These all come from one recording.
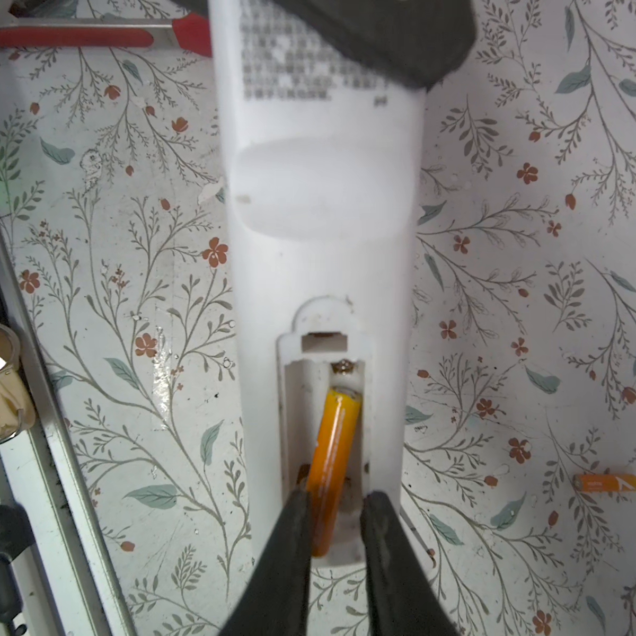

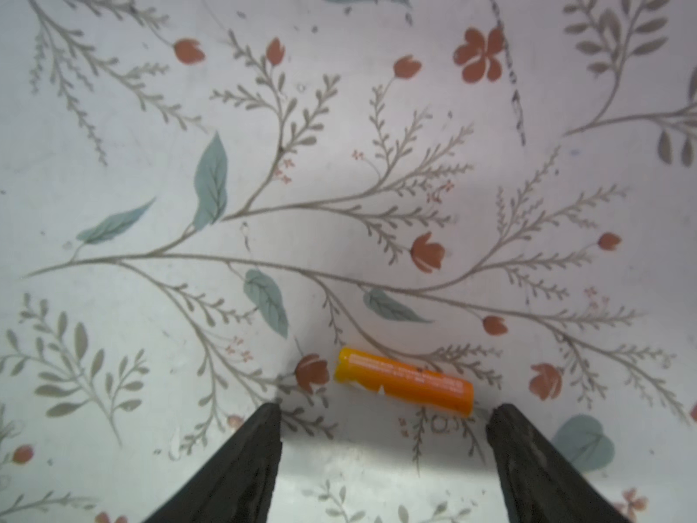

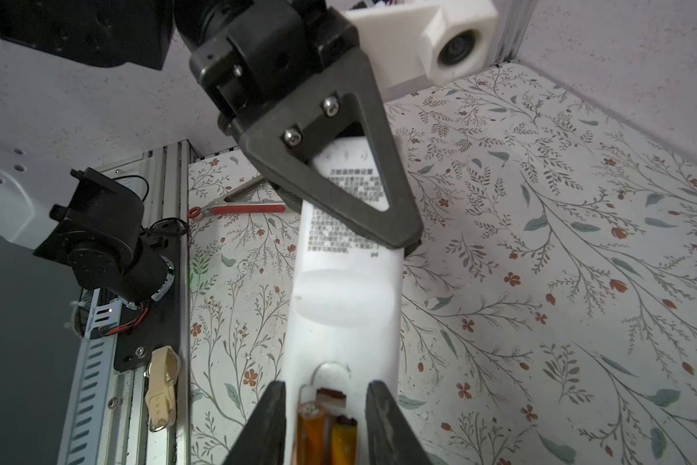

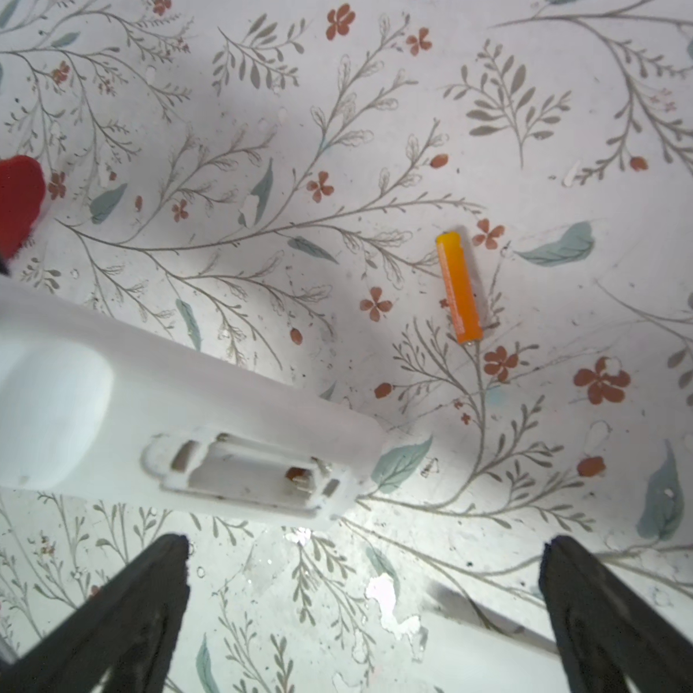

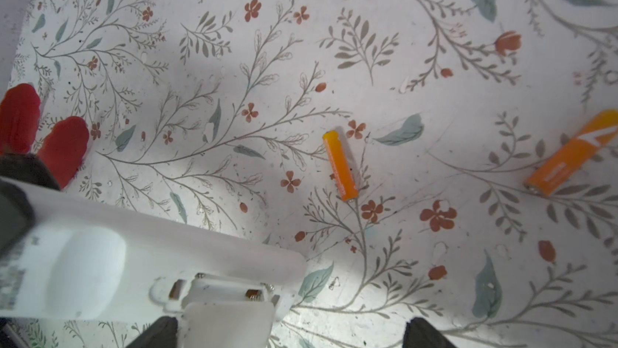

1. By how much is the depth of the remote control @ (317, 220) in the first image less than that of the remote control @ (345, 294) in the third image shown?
30 mm
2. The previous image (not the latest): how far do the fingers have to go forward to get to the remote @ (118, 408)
20 mm
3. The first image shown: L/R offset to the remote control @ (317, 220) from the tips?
4 mm to the left
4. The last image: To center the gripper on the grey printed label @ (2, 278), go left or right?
left
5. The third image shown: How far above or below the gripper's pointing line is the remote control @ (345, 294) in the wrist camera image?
17 mm up
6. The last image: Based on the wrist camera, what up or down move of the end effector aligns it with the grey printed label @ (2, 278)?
23 mm up
